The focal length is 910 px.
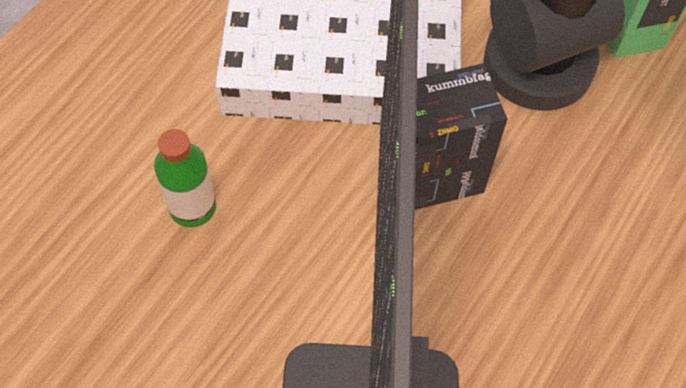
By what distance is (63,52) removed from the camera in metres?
1.064

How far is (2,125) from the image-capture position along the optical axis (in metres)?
1.016

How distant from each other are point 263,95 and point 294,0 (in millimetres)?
127

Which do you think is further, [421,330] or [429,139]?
[421,330]

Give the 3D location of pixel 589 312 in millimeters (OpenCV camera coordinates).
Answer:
(249, 120, 920)

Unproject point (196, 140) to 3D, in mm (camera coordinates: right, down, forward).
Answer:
(-162, -60, 1010)

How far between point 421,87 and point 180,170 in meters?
0.243

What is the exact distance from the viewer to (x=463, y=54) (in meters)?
1.069

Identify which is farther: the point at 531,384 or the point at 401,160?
the point at 531,384

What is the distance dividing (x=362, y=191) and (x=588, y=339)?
279mm

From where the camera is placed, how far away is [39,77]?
1.048 m

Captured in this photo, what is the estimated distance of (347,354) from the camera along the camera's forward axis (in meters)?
0.886

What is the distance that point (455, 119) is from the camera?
0.850 metres

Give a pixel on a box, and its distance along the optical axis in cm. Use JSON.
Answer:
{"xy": [455, 134], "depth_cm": 85.0}

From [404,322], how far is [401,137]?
94 mm

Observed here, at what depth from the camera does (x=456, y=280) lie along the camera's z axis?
3.068 ft

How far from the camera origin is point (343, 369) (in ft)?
2.884

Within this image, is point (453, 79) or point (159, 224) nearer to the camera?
point (453, 79)
